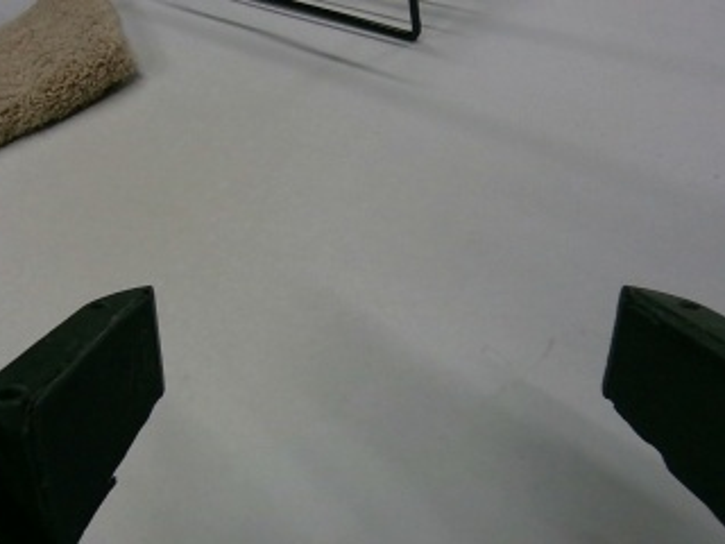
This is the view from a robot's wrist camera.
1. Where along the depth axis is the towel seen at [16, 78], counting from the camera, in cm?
25.7 cm
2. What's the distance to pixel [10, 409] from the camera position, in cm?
5.5 cm
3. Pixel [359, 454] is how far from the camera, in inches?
5.1 in
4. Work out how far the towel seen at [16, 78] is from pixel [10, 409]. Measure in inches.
11.0 in
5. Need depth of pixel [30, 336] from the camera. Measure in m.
0.172 m
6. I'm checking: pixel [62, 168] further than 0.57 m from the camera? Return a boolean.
false
